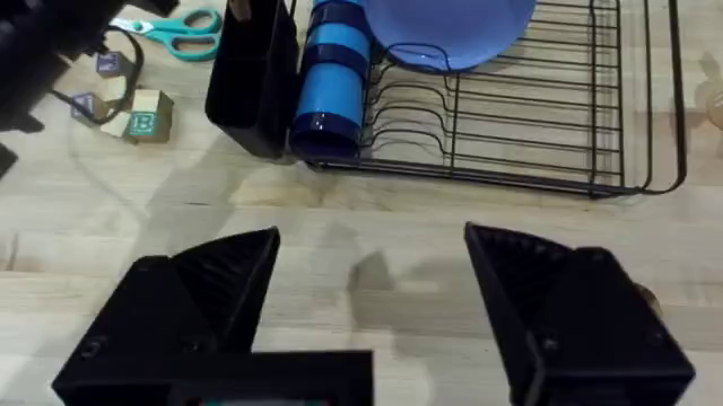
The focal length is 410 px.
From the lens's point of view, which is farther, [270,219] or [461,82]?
[461,82]

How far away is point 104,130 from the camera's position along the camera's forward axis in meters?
0.495

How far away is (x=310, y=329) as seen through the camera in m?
0.457

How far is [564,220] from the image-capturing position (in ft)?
1.559

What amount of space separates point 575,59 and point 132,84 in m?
0.564

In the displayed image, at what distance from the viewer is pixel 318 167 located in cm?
50.2

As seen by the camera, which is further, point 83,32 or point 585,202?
point 585,202

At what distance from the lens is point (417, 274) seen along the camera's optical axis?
46.7 cm

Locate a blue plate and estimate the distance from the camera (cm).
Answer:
[453, 23], 47.0 cm

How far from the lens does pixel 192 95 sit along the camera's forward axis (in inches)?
21.00

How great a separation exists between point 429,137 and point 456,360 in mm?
258

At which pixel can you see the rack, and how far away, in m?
(531, 124), 0.506 m

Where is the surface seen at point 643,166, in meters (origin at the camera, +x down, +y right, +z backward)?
(-0.036, 0.327, -0.488)

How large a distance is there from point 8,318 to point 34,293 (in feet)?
0.122

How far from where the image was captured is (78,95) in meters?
0.510

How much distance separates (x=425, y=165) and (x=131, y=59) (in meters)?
0.419

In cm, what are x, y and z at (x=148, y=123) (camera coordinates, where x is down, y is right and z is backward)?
(-8.8, -26.0, -49.3)

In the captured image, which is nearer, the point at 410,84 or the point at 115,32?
the point at 410,84

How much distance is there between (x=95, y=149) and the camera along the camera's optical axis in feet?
1.710
